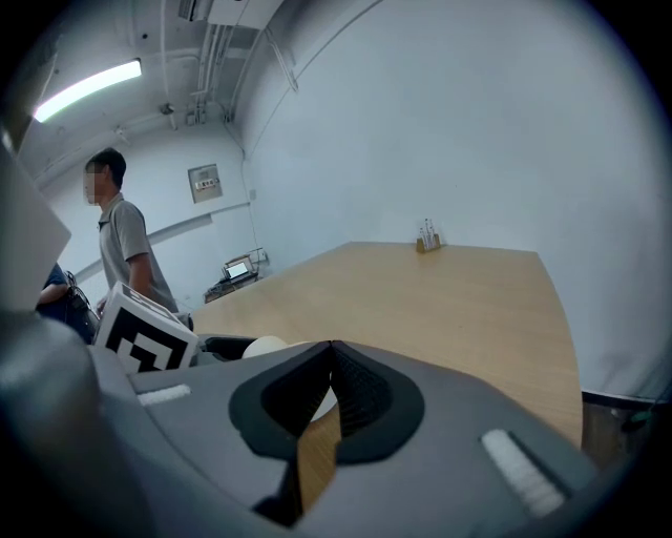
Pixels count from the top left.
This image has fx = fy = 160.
Depth-wise, the spot at (229, 132) exceeds the small holder at (426, 243) by one hundred twelve centimetres.
The scene depth at the spot at (209, 195) is one hundred seventy-eight centimetres.
The spot at (188, 244) appears at a camera distance of one hundred seventy-five centimetres.
The distance from the camera to the spot at (352, 305) is thirty-nine centimetres.
Relative to the camera, the spot at (478, 264) sits at a depth of forty centimetres.
